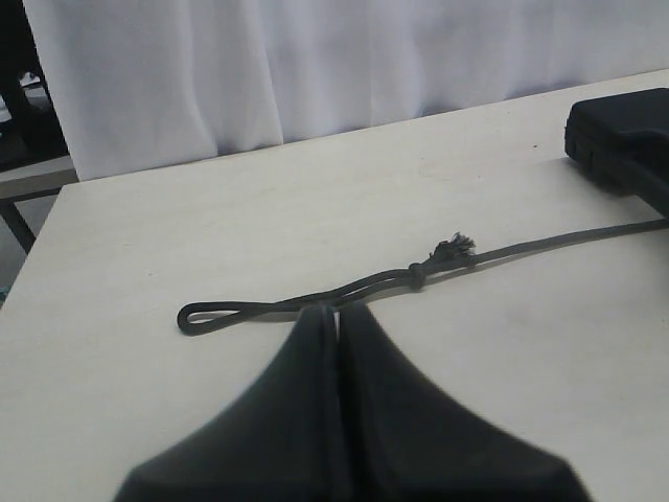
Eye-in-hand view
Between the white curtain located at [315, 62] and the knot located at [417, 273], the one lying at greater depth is the white curtain.
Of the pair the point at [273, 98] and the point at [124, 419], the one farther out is the point at [273, 98].
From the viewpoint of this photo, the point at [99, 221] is 22.4 inches away.
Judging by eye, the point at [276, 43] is 24.6 inches from the camera.
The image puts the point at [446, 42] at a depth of 26.6 inches.
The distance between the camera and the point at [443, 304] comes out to 15.4 inches.
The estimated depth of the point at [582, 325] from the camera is 14.1 inches.
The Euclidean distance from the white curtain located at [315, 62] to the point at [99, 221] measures 12.5 inches.
